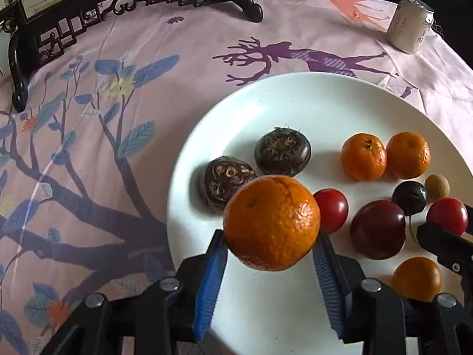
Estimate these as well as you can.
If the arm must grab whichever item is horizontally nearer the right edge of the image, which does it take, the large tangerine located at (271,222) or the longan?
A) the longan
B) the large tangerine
A)

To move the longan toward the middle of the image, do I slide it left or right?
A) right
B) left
B)

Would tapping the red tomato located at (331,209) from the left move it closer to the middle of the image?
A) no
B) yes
A)

